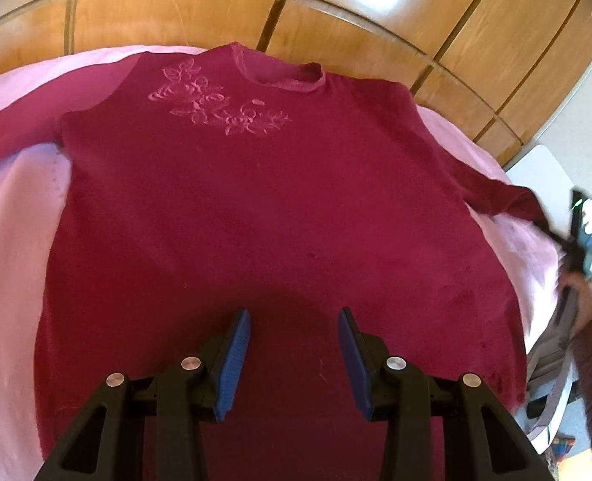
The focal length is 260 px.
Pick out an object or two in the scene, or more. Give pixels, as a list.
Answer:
- wooden panelled wall [337,23]

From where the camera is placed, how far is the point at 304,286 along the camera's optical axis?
0.137m

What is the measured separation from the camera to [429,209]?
217 millimetres

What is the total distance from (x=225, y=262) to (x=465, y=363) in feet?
0.603

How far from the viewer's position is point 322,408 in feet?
0.342

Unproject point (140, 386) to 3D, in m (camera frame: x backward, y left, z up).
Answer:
(-0.063, 0.050, -0.047)

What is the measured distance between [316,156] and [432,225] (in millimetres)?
118

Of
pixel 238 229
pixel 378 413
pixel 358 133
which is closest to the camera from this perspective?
pixel 378 413

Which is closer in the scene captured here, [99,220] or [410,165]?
[99,220]

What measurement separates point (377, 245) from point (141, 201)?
0.497ft

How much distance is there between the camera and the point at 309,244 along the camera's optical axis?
0.499ft

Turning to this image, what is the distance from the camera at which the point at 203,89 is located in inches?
7.87

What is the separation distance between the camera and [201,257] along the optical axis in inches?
4.87

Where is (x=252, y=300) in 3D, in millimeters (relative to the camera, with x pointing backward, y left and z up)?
(-123, 21, -29)

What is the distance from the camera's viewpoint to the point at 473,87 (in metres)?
0.470

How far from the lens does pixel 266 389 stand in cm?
10.2

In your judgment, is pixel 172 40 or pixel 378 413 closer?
pixel 378 413

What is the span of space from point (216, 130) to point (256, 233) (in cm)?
9.4
